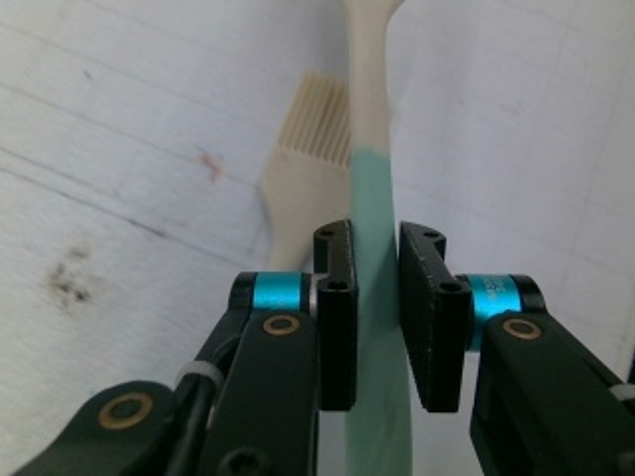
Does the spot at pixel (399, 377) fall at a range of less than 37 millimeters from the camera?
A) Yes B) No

B) No

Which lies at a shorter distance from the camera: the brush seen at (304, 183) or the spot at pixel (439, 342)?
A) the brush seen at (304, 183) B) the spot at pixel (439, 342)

B) the spot at pixel (439, 342)

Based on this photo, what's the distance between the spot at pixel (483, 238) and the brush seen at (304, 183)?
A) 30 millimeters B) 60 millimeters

B) 60 millimeters

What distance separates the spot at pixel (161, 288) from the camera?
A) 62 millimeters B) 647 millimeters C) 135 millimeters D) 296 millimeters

C) 135 millimeters

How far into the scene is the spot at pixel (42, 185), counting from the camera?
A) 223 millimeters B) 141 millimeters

B) 141 millimeters

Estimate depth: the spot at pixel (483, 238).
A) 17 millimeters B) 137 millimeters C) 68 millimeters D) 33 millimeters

B) 137 millimeters

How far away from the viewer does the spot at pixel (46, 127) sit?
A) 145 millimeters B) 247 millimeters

A) 145 millimeters

